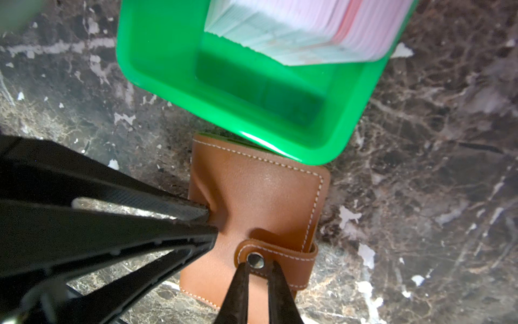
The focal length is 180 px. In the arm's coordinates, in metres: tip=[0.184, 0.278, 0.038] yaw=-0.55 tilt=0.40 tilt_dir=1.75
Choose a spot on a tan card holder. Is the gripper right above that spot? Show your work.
Tan card holder: at (263, 193)
Where the gripper would land: (256, 269)
Error right in the image ≈ 0.003 m
Error up in the image ≈ 0.037 m
Image right, in the arm's axes = (cos(yaw), sin(yaw)) = (cos(-0.55), sin(-0.55)) = (0.853, -0.523)
Image up, in the arm's axes = (-sin(yaw), cos(yaw)) = (0.523, 0.853)
Move = error right · image right + error up · image up = 0.003 · (0.853, -0.523) + 0.037 · (0.523, 0.853) = (0.022, 0.030) m
Target = tip + move = (0.184, 0.278) + (0.022, 0.030) = (0.206, 0.308) m
Distance to move = √(0.022² + 0.030²) = 0.037 m
Lined up (within 0.02 m)? 0.037 ≥ 0.02, so no
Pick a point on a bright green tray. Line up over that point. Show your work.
Bright green tray: at (294, 108)
Where the gripper would land: (256, 269)
Error right in the image ≈ 0.017 m
Error up in the image ≈ 0.078 m
Image right, in the arm's axes = (cos(yaw), sin(yaw)) = (cos(-0.55), sin(-0.55)) = (0.853, -0.523)
Image up, in the arm's axes = (-sin(yaw), cos(yaw)) = (0.523, 0.853)
Move = error right · image right + error up · image up = 0.017 · (0.853, -0.523) + 0.078 · (0.523, 0.853) = (0.055, 0.058) m
Target = tip + move = (0.184, 0.278) + (0.055, 0.058) = (0.239, 0.336) m
Distance to move = √(0.055² + 0.058²) = 0.080 m
Lined up already (within 0.02 m)? 0.080 ≥ 0.02, so no
